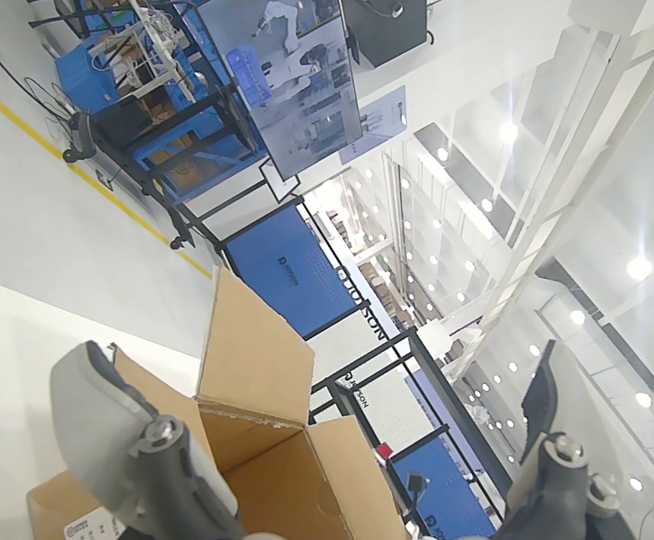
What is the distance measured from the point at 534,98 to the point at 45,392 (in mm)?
5439

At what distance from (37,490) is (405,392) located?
3151 mm

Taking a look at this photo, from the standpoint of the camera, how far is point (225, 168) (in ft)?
11.15

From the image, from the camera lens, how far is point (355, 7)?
3188mm

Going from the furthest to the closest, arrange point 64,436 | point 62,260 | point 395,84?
point 395,84 → point 62,260 → point 64,436

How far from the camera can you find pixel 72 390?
8.9cm

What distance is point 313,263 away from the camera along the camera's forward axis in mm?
3869

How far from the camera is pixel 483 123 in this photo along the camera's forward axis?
499.7cm

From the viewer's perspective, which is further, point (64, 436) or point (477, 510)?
point (477, 510)

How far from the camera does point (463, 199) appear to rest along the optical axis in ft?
19.45

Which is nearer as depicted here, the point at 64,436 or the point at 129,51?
the point at 64,436

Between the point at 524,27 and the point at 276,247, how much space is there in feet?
11.10

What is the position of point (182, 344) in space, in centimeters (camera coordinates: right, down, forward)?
(-87.4, 45.1, 225.0)

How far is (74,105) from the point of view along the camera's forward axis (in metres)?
2.75

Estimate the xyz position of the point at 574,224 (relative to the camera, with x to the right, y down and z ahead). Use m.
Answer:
(3.697, -0.722, 5.188)

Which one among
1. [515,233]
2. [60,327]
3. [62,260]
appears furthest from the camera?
[515,233]

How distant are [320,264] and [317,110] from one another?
1.45 m

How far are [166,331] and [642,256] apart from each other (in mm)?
5509

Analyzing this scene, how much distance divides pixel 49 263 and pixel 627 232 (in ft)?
19.06

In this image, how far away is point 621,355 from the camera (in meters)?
5.08

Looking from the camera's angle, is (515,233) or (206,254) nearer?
(206,254)

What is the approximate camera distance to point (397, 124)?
3.95m

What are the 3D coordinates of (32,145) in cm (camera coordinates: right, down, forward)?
(-143.7, -60.3, 195.5)
